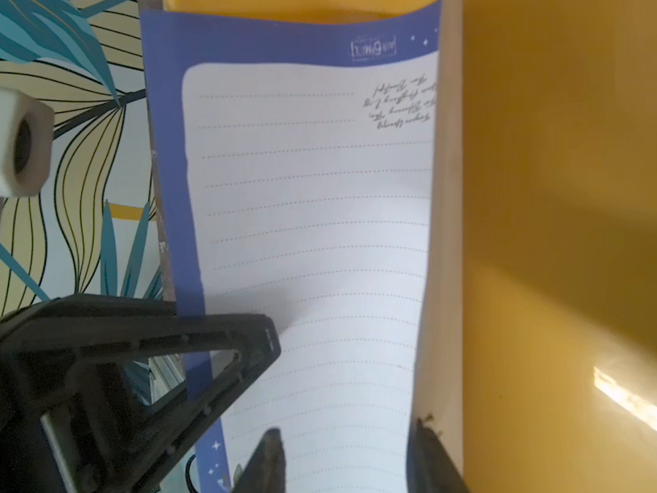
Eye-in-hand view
- How far is the blue-bordered sheet at (308, 235) from the end of the gripper fingers?
- 7.8 cm.
- Work out how the tool tip must move in its own frame to touch the small boxed logo at (374, 48).
- Right 0.9 cm, up 7.3 cm, forward 9.4 cm.
